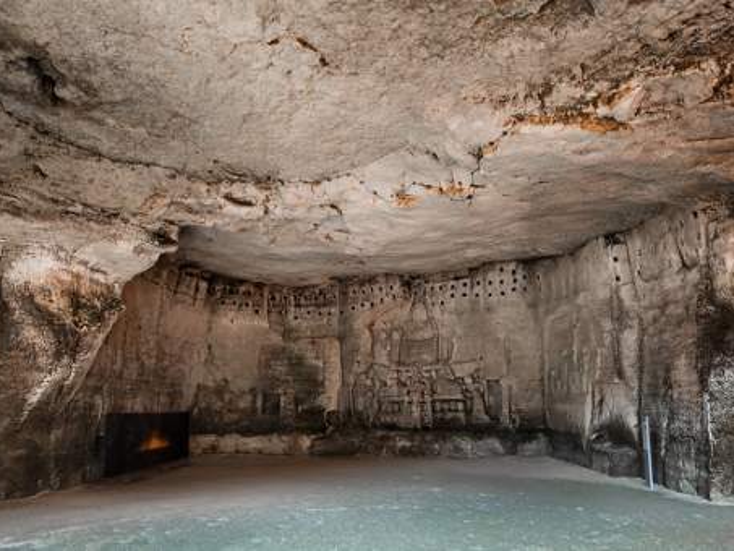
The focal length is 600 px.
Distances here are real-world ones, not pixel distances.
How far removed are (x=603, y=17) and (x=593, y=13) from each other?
0.27 ft

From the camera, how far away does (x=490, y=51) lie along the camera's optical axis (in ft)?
14.4

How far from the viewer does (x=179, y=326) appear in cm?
1069

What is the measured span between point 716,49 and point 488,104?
172 cm

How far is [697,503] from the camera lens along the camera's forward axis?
5.71 metres

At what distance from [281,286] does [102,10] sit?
834 cm

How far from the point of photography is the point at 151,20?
156 inches

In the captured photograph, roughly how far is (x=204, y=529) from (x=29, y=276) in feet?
12.4

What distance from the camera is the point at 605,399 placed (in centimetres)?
810

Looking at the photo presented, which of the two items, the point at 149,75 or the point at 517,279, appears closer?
the point at 149,75

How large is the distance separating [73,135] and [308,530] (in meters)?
4.01

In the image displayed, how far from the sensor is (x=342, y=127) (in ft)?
18.2

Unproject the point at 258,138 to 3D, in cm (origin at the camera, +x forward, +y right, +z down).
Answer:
(575, -103, -130)

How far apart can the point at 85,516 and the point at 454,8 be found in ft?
17.8

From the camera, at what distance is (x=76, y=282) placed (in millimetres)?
7380

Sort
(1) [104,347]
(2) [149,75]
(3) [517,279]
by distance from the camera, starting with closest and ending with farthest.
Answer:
(2) [149,75] < (1) [104,347] < (3) [517,279]

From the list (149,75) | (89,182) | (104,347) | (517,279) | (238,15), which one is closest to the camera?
(238,15)

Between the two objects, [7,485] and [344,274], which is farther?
[344,274]

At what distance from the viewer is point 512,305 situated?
34.4 feet

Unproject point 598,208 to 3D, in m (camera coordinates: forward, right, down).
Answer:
(7.37, 2.86, -0.83)

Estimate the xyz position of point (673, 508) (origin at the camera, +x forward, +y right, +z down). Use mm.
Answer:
(5511, 2836, 2152)

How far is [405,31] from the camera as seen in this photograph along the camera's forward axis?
414 cm

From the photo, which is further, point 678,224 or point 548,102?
point 678,224
